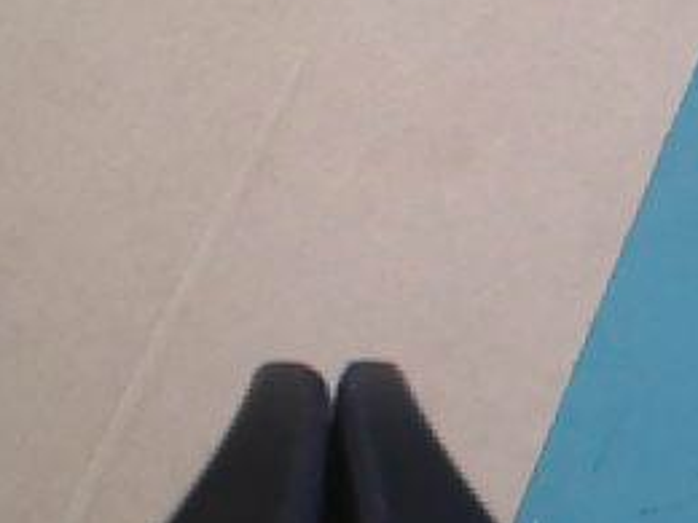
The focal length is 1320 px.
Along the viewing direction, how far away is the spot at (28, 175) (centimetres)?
approximately 33.5 centimeters
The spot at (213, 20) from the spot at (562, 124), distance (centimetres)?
approximately 10.0 centimeters
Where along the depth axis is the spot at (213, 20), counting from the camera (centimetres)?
approximately 34.9 centimeters
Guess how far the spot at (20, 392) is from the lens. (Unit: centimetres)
approximately 32.8 centimeters
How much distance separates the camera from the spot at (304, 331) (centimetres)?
approximately 34.3 centimeters
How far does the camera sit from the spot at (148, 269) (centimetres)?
approximately 33.8 centimeters
